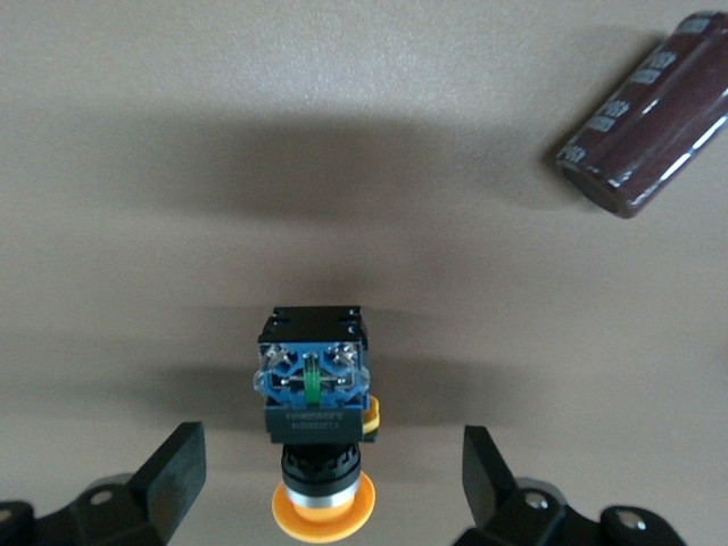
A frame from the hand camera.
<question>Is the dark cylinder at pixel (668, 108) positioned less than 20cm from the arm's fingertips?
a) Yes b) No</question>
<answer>a) Yes</answer>
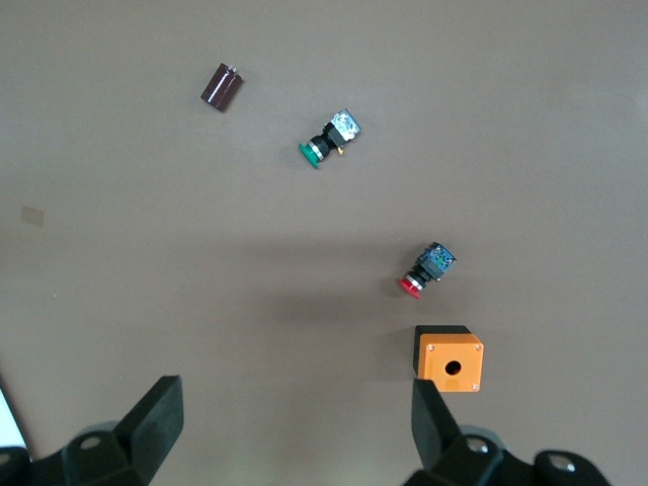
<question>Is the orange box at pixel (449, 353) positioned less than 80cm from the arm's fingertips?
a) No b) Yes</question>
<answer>b) Yes</answer>
